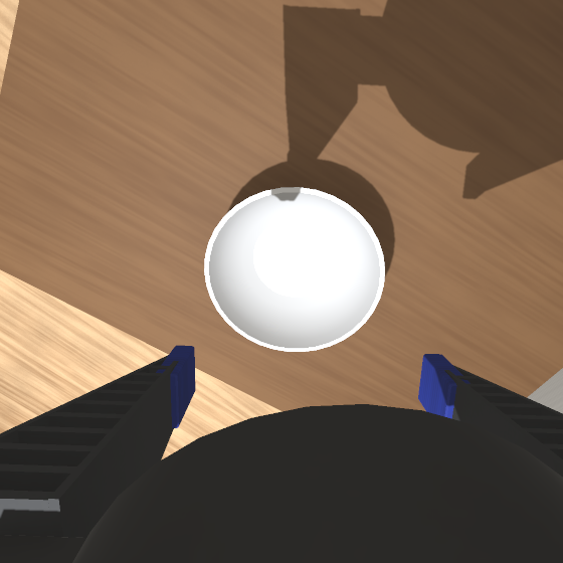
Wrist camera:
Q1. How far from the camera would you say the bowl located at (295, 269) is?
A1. 10.7 inches

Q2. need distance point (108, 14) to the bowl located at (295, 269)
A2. 7.4 inches

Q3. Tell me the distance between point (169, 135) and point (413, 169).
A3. 6.2 inches

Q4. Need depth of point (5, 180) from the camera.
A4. 10.5 inches

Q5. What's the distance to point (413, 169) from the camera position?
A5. 9.5 inches

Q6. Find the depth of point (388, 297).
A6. 11.0 inches

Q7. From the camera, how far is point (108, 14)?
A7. 8.6 inches

